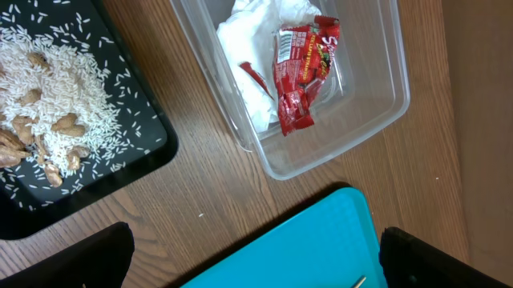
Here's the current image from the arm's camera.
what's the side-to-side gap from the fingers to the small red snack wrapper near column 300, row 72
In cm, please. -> 4.7 cm to the right, more or less.
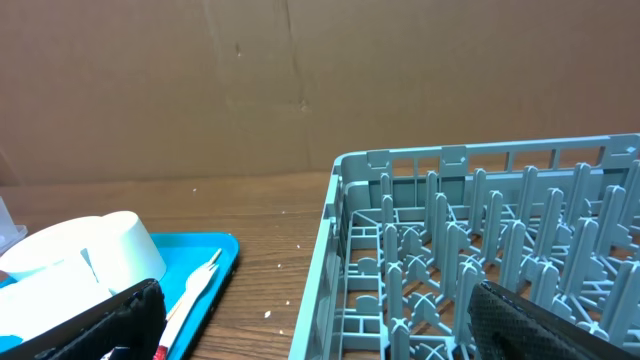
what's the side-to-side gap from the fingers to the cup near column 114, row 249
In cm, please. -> 22.6 cm to the left, more or less.
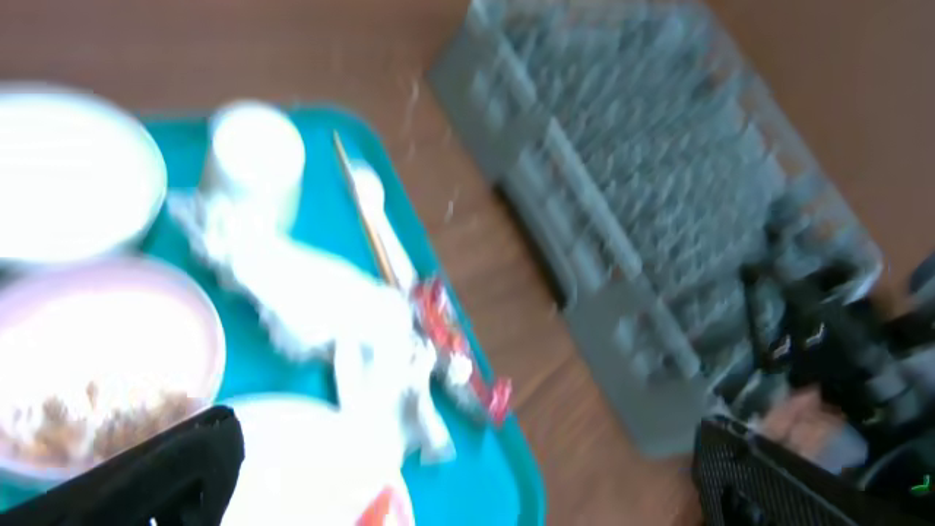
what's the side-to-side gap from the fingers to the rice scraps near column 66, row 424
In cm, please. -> 21.3 cm to the left, more or less.
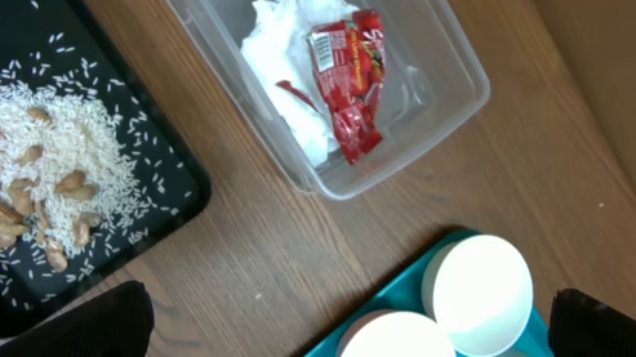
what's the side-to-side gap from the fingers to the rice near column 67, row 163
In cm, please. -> 22.7 cm to the left, more or less.
